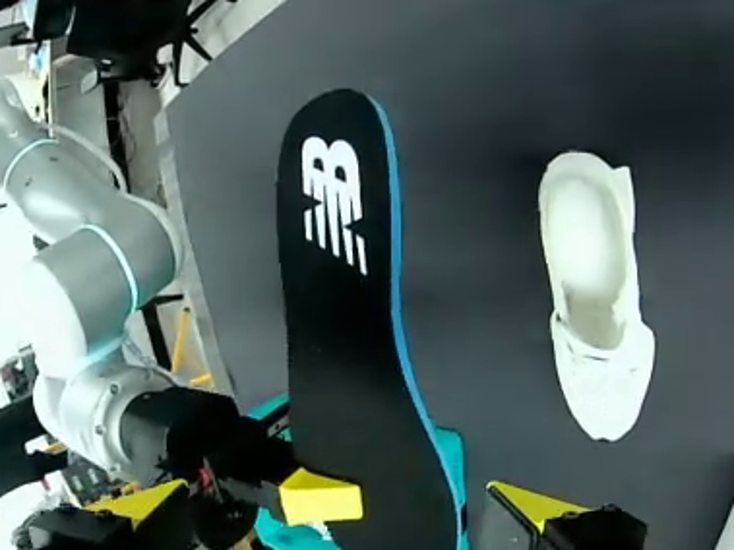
Q1. What distance is the insole at column 353, row 306 from the camera at (inches)? Digits only.
A1. 6.5

Q2. Need the camera-distance difference: pixel column 419, row 295 minus the shoe at column 595, row 289. Use inches. Digits only.
A2. 8.4

Q3. How far from the camera would you say pixel column 165, row 88 is (inches)? Digits only.
A3. 90.6

Q4. Distance from the shoe at column 595, row 289 to the insole at column 353, row 306 (inches)? Digits only.
A4. 10.0

Q5. Could you work out the distance between pixel column 173, row 514 and pixel column 405, row 490 (inches)? Digits only.
A5. 4.5

Q6. So how much further back is pixel column 630, row 167 than pixel column 572, row 512, then (inches)? Digits only.
A6. 10.4

Q7. What's the camera's distance to pixel column 405, row 490 (inches)? Digits only.
A7. 6.5

